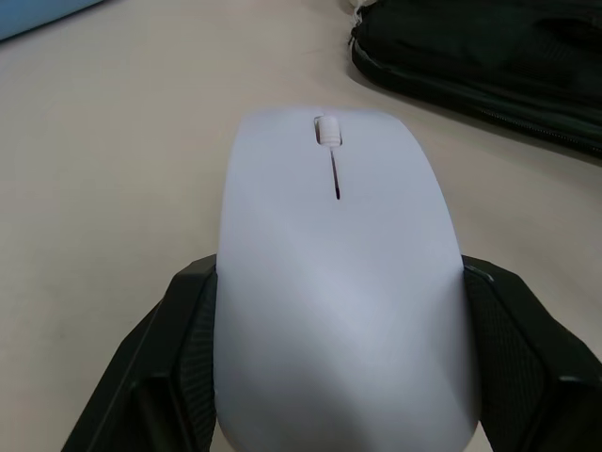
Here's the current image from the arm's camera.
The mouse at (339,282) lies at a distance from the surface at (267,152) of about 4.5 cm.
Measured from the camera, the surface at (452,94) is 23.6 cm away.
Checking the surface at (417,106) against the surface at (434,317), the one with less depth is the surface at (434,317).
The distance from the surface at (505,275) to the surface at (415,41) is 21.7 cm.
